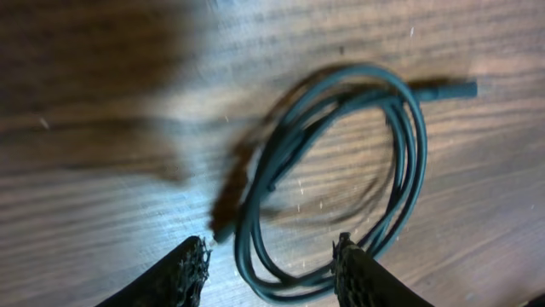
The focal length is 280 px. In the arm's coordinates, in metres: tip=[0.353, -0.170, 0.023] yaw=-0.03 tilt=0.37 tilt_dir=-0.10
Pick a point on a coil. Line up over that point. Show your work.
Coil: at (408, 145)
Going straight down, the gripper lands at: (253, 215)
Error right in the picture ~ 0.083 m
Error up in the picture ~ 0.014 m
Picture right, in the arm's axes = (cos(yaw), sin(yaw)) = (cos(-0.03), sin(-0.03)) = (1.000, -0.030)
Picture up, in the arm's axes = (-sin(yaw), cos(yaw)) = (0.030, 1.000)
Move = error right * picture right + error up * picture up = 0.083 * (1.000, -0.030) + 0.014 * (0.030, 1.000) = (0.083, 0.012) m
Target = tip + move = (0.353, -0.170) + (0.083, 0.012) = (0.436, -0.158) m
Distance to move = sqrt(0.083**2 + 0.012**2) = 0.084 m
Lined up already (within 0.02 m)? 0.084 >= 0.02, so no
